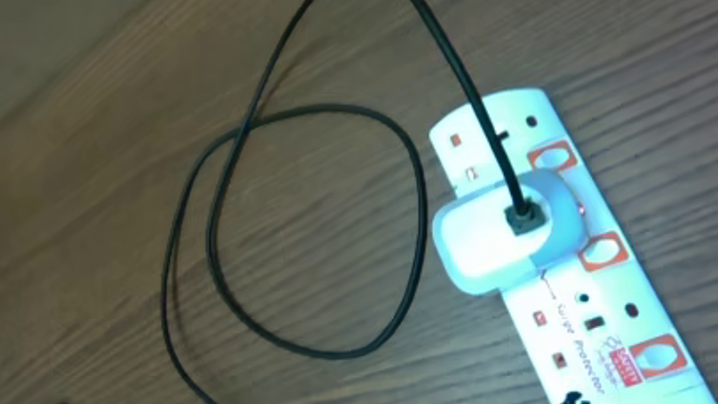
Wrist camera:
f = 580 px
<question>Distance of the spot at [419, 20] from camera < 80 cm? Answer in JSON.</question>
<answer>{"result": true}</answer>
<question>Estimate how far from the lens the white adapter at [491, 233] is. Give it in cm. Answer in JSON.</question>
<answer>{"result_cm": 29.4}</answer>
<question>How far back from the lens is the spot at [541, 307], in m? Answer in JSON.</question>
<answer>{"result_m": 0.308}</answer>
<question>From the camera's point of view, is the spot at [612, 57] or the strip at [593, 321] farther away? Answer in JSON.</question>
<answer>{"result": "spot at [612, 57]"}</answer>
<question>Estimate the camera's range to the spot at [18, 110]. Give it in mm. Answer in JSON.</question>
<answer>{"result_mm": 578}</answer>
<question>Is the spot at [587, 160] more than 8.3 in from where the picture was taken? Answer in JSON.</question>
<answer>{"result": true}</answer>
